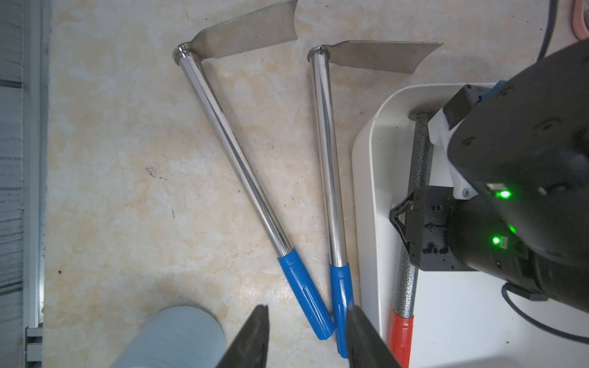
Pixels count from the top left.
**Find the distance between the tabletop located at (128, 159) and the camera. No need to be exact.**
About 24 centimeters.

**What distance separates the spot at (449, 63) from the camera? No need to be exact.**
About 27 centimeters.

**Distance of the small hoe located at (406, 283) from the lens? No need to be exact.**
About 24 centimeters.

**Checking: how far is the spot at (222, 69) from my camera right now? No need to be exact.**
About 25 centimeters.

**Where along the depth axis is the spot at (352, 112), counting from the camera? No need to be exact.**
About 27 centimeters.

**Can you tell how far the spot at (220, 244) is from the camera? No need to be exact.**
About 25 centimeters.

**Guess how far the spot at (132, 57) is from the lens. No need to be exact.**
About 24 centimeters.

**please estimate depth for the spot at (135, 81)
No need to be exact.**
About 24 centimeters.

